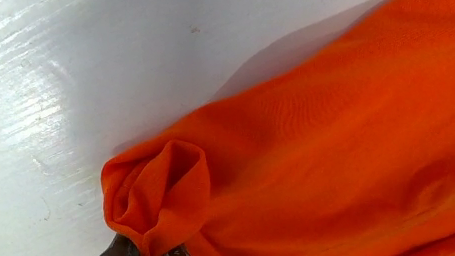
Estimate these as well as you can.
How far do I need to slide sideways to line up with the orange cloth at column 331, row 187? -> 7.0 centimeters right.
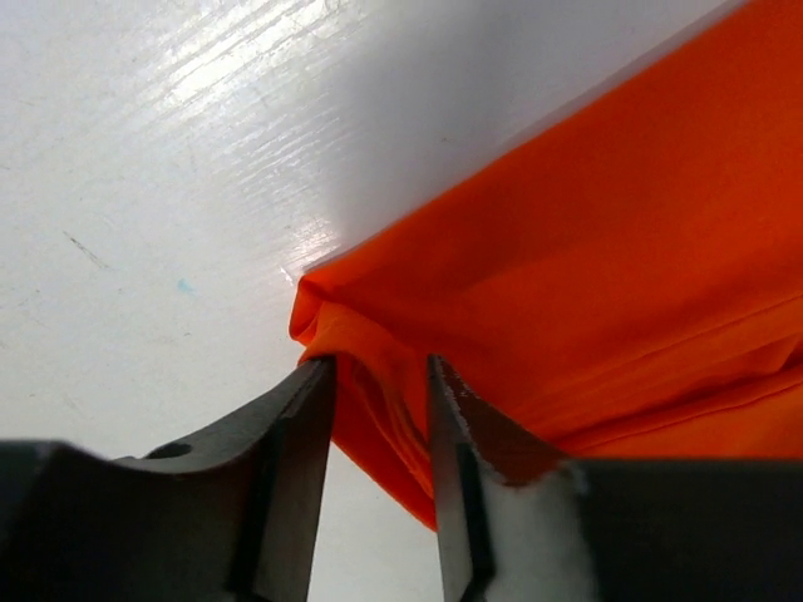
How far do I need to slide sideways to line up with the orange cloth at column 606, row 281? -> 7.3 centimeters right.
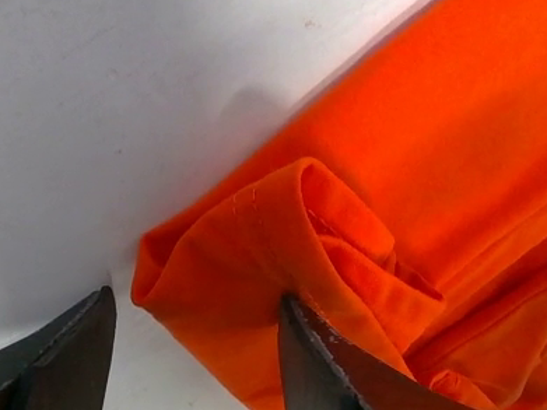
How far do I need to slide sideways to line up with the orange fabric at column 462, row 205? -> 8.5 centimeters right.
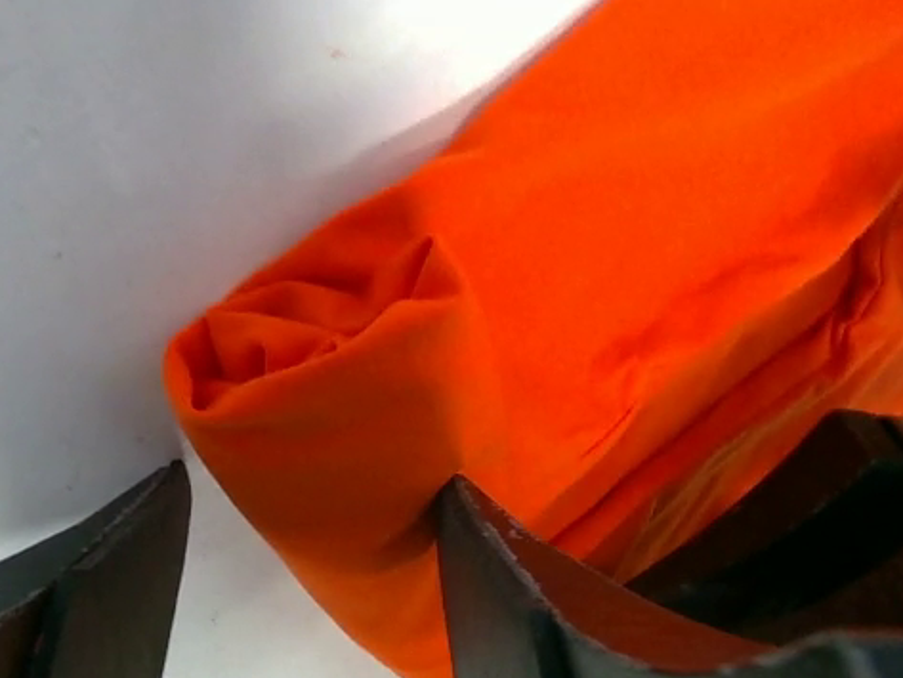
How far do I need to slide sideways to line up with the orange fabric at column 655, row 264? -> 7.9 centimeters right.
